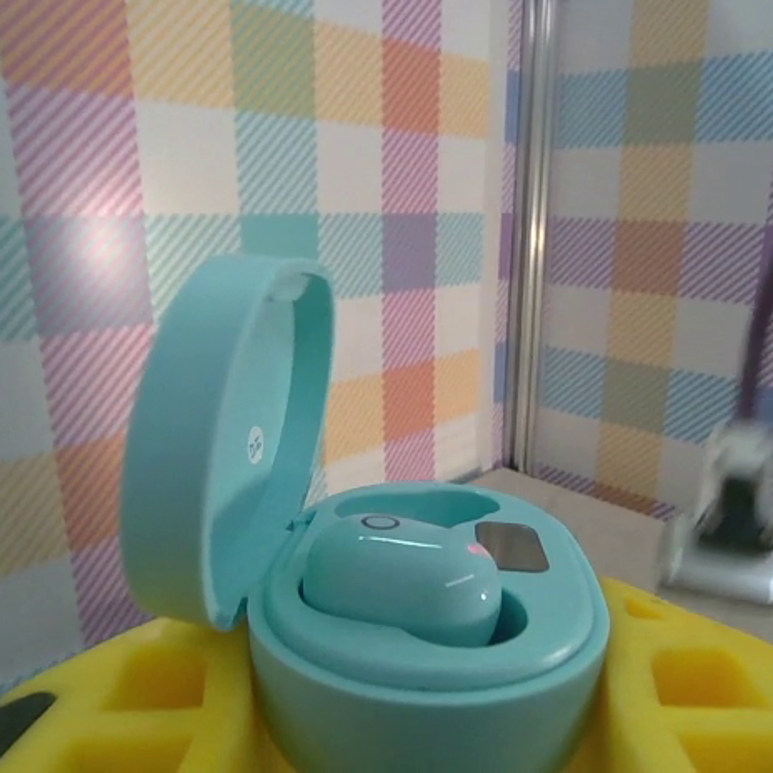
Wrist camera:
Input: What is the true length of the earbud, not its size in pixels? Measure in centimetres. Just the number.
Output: 2
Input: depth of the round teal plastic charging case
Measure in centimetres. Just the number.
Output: 5
